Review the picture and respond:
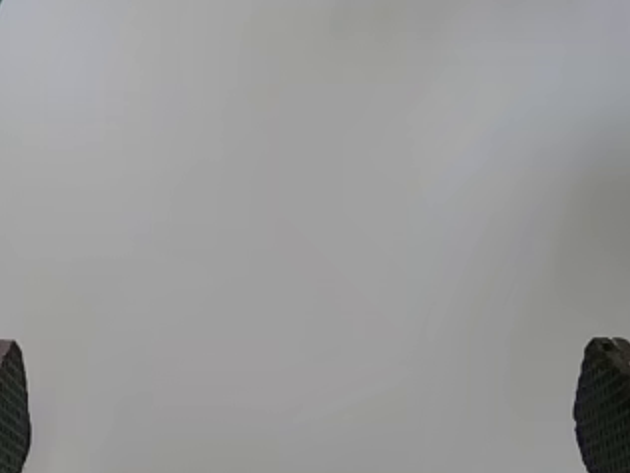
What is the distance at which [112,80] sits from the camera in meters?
0.567

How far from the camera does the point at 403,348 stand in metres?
0.500

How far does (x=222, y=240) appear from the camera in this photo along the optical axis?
522mm

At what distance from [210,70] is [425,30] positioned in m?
0.145

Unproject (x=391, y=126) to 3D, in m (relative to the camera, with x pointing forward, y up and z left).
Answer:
(0.564, 0.068, -0.047)

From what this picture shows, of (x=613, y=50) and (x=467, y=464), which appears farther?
(x=613, y=50)

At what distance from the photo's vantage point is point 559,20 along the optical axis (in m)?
0.608

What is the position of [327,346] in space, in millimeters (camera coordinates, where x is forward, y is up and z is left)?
(497, -63, -7)

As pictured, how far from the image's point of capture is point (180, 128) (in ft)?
1.819

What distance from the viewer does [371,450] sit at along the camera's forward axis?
472 mm

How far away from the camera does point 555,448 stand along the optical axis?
48.1cm

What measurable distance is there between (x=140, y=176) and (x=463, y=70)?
8.68 inches

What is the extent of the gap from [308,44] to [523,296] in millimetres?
216

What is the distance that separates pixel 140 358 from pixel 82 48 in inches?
8.70

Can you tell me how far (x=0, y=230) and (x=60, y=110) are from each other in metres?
0.091

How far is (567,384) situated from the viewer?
0.498 meters

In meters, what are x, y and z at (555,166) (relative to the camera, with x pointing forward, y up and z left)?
(0.559, 0.042, -0.147)

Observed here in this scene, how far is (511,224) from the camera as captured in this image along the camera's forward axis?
21.26 inches

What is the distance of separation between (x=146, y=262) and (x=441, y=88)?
0.221 metres
